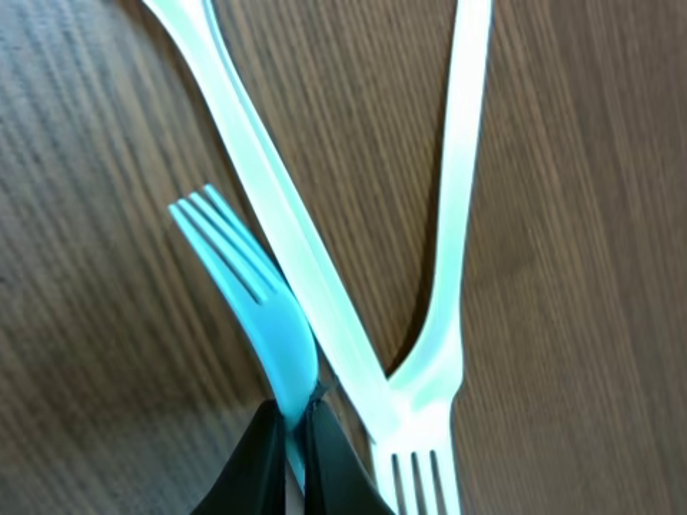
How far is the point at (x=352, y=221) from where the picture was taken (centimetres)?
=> around 11.2 centimetres
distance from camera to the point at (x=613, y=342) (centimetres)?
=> around 16.7 centimetres
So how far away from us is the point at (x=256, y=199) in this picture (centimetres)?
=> around 9.8 centimetres
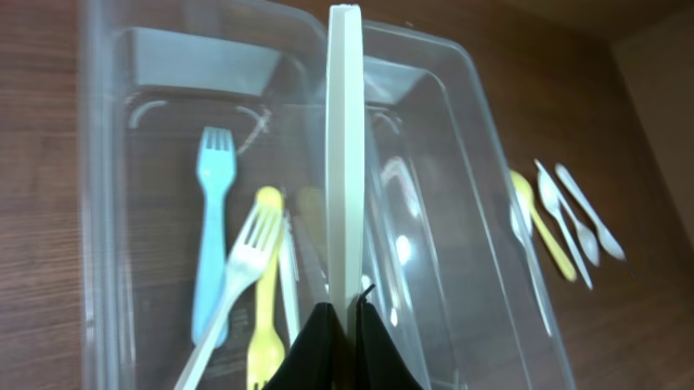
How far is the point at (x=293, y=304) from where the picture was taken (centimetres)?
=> around 26.2 centimetres
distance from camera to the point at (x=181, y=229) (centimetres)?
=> around 24.5 centimetres
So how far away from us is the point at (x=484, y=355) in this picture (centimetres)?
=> around 33.9 centimetres
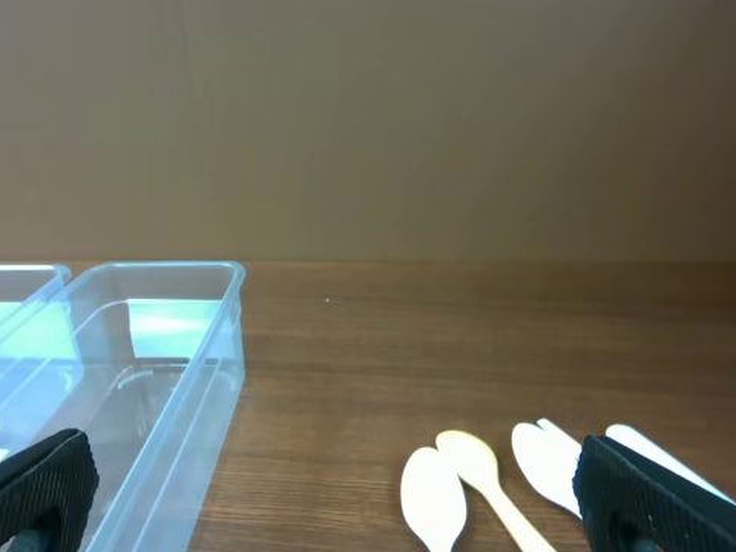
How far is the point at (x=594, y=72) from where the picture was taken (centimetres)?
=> around 52.1 centimetres
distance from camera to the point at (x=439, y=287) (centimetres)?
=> around 55.9 centimetres
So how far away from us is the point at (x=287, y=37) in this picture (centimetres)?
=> around 51.3 centimetres
